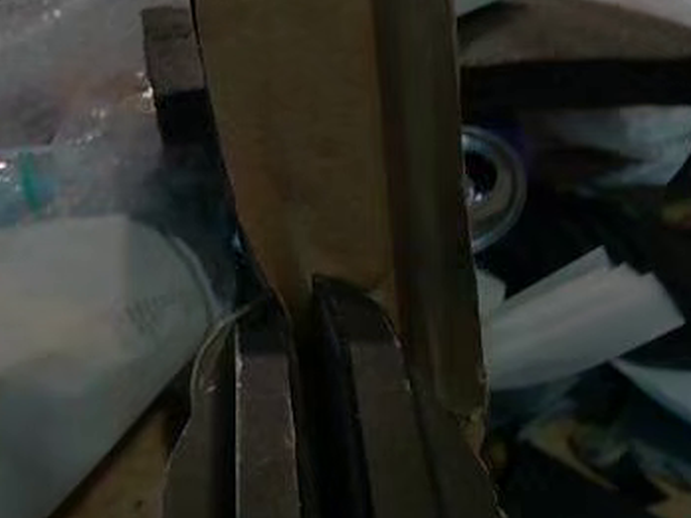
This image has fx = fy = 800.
Estimate how far the spot at (555,12) lies from the spot at (34,22) in the physical scene. [inches] No need to be exact. Reply in plain English.

Around 9 inches, point to point.

Please tell me the depth of the spot at (495,244) as seen from the camera. [inches] No need to be exact. Reply in plain English.

12 inches or so.

How far does the spot at (280,509) sit from the spot at (495,244)? [inches] No need to be exact. Reply in plain English.

Roughly 10 inches.

Tell me the distance from the viewpoint to the spot at (555,12). [inches] No need to be exact. Reply in plain English.

14 inches.

